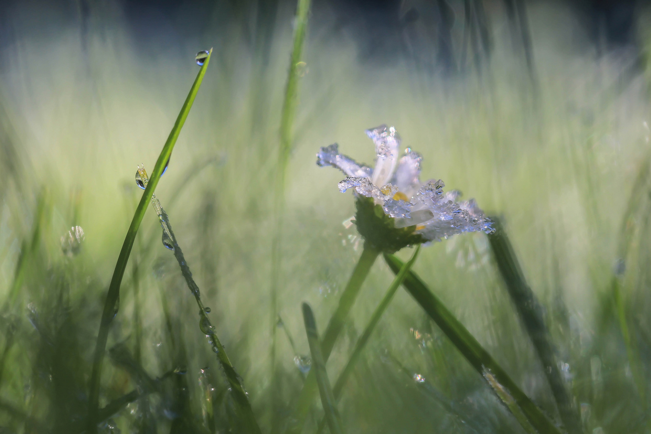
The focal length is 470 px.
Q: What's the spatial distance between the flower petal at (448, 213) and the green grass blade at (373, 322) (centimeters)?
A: 1.3 centimeters.
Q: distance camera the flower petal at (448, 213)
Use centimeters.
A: 4.8 centimeters.
